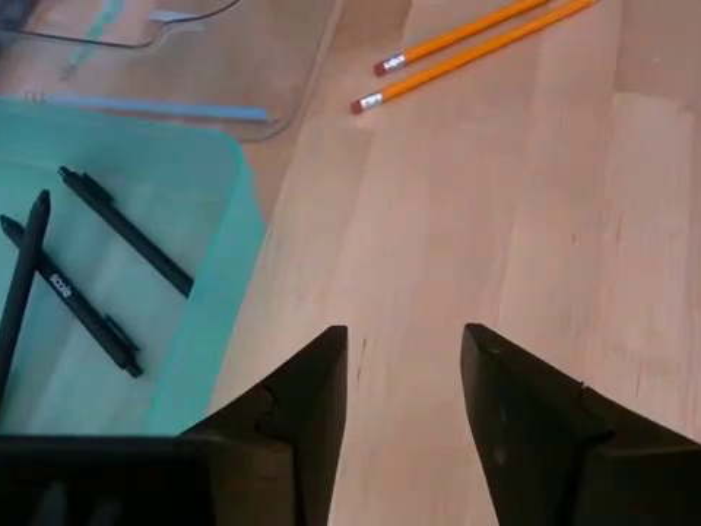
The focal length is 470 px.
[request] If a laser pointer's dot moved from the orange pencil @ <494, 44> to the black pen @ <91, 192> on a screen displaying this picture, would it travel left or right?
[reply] left
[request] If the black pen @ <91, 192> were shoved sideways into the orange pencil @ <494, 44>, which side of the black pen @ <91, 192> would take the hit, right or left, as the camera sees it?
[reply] right
